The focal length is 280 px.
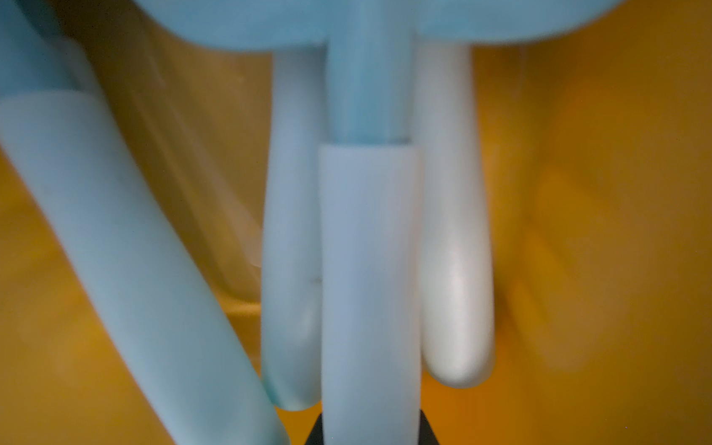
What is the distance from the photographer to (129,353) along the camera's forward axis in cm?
7.0

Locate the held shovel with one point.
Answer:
[370, 287]

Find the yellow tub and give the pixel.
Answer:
(625, 200)

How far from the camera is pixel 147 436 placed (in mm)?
104

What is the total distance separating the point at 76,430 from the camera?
0.091 m

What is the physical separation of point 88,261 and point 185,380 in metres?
0.034

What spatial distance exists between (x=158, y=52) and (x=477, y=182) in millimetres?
80

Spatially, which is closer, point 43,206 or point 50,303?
point 43,206

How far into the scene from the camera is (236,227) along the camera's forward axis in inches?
3.95

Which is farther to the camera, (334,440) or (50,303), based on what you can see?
(50,303)

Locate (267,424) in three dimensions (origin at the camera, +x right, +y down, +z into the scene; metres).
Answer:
(-0.027, 0.058, 0.083)

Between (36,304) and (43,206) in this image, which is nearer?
(43,206)

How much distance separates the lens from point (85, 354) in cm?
9.6

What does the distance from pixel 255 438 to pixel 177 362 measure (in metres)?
0.032

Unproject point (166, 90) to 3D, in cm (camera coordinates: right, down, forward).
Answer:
(-4.7, -3.1, 7.6)

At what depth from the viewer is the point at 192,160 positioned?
87 mm

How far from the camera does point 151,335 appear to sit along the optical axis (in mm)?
69

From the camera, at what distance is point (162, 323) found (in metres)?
0.070

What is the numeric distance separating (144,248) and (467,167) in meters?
0.078
